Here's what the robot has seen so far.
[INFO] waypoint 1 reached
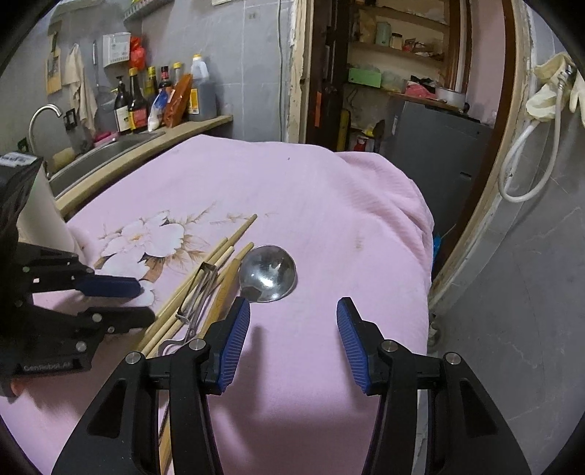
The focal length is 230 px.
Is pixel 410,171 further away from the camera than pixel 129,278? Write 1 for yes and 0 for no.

1

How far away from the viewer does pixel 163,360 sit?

I'd estimate 70 mm.

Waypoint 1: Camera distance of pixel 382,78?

1318 mm from the camera.

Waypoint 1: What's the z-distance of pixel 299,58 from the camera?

It's 505 mm away.

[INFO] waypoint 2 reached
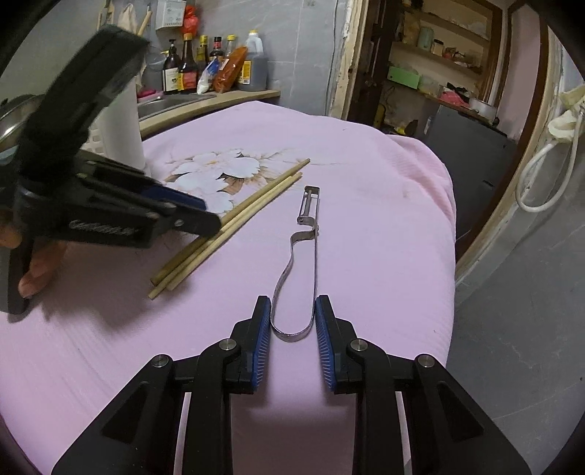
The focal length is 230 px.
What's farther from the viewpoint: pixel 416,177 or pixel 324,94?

That's pixel 324,94.

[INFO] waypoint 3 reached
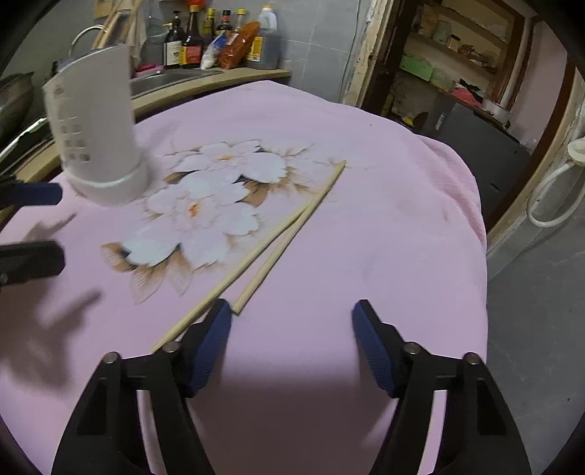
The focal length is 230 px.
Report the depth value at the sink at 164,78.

About 530 mm from the camera.

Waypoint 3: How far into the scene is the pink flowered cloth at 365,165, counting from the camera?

About 236 mm from the camera.

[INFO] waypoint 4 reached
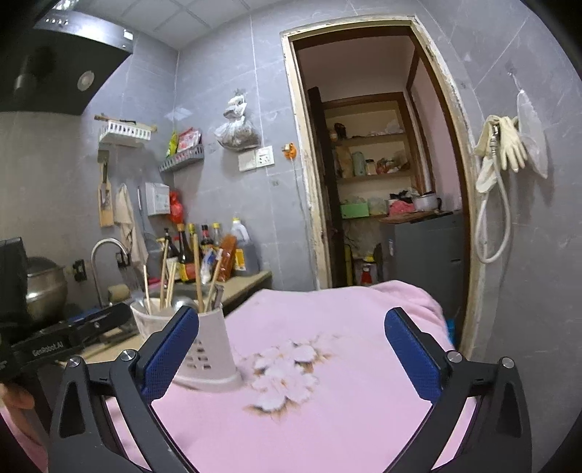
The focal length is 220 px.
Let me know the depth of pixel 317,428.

Maybe 185 mm.

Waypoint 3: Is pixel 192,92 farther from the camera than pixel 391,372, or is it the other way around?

Pixel 192,92 sits farther back.

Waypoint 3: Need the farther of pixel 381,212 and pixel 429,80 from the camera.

Pixel 429,80 is farther.

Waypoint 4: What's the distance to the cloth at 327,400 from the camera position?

I'd estimate 230 mm.

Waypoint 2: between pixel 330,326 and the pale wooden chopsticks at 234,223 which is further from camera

My answer is the pale wooden chopsticks at 234,223.

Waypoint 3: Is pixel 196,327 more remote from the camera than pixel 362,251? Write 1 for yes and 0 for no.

0

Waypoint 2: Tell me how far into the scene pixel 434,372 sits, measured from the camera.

Somewhere near 57 mm.

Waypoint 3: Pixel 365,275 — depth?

It's roughly 144 mm from the lens.

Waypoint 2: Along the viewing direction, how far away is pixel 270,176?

It's roughly 243 mm from the lens.

